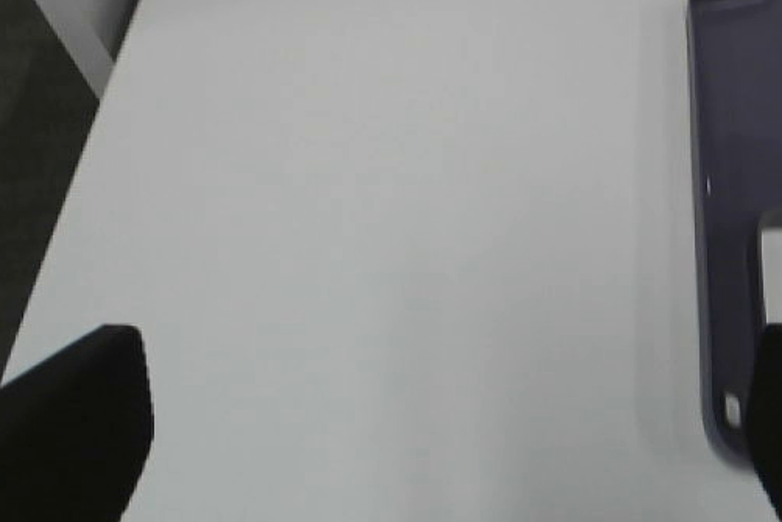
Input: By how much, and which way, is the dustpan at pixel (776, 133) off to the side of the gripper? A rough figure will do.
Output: right: 20 cm
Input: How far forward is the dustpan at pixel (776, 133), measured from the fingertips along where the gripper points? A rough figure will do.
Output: 34 cm
